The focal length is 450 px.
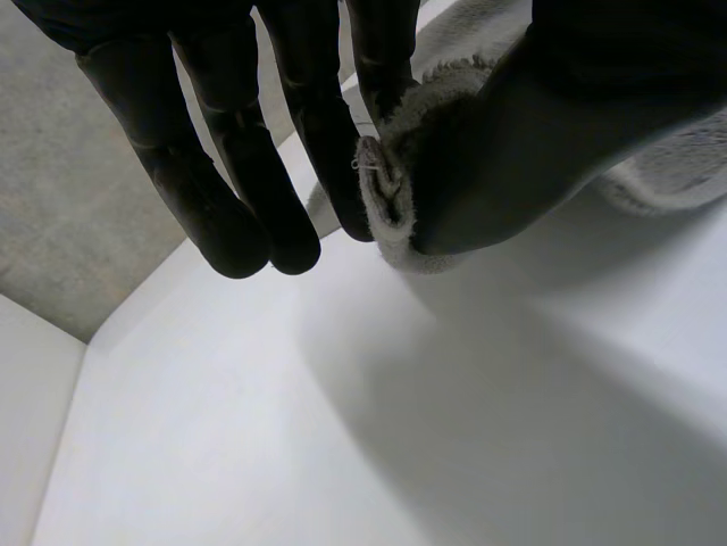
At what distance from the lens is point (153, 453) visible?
294mm

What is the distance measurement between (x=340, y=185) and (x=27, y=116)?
1.977 feet

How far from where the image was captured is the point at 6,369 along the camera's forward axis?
0.48 meters

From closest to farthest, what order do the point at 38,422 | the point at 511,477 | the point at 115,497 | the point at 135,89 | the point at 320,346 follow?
the point at 135,89
the point at 511,477
the point at 320,346
the point at 115,497
the point at 38,422

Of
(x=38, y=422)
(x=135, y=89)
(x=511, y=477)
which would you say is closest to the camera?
(x=135, y=89)

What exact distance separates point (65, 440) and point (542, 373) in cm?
48.2

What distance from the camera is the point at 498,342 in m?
0.17

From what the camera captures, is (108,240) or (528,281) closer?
(528,281)

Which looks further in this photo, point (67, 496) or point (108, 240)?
point (108, 240)

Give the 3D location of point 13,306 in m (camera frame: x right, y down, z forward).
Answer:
(-0.466, 0.039, 0.586)

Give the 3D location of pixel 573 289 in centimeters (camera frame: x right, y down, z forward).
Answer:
(7.5, 0.5, 16.1)

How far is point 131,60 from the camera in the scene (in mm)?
97

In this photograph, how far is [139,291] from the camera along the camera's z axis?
0.63 metres

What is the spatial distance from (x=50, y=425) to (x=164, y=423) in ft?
0.80

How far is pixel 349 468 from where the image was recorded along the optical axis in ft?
0.58

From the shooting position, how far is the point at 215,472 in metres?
0.23

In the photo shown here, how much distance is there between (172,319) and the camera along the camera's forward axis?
44.9 centimetres

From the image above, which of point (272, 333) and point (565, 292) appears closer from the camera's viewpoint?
point (565, 292)

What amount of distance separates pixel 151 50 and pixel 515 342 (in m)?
0.14

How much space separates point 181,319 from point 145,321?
0.350ft

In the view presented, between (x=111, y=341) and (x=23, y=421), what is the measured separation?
132 mm

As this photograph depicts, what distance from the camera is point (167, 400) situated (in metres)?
0.33

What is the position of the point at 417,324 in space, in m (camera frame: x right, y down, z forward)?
(0.024, 0.022, 0.203)
